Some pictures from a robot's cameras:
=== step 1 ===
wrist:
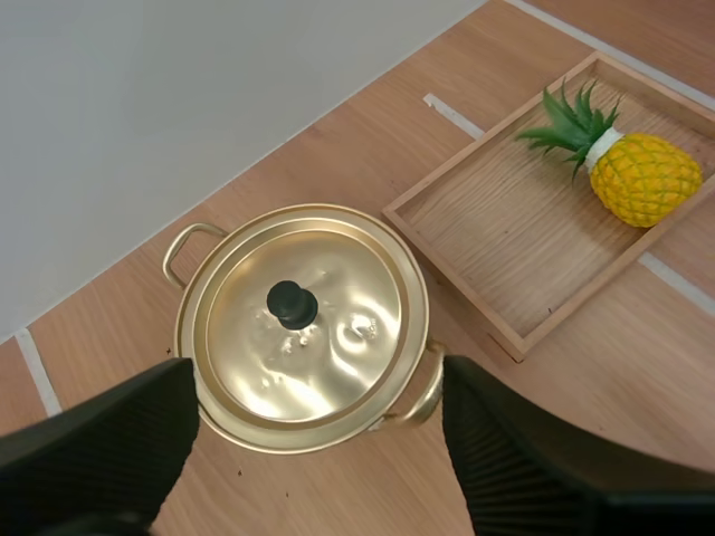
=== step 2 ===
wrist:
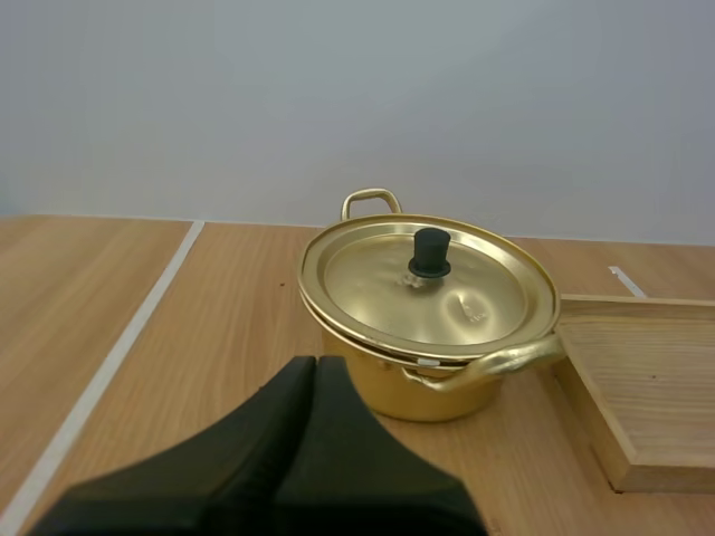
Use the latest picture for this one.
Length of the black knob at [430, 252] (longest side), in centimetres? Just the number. 3.2
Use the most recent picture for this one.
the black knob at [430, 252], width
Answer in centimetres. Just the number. 2.0
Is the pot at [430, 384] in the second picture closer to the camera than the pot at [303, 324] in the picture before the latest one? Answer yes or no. Yes.
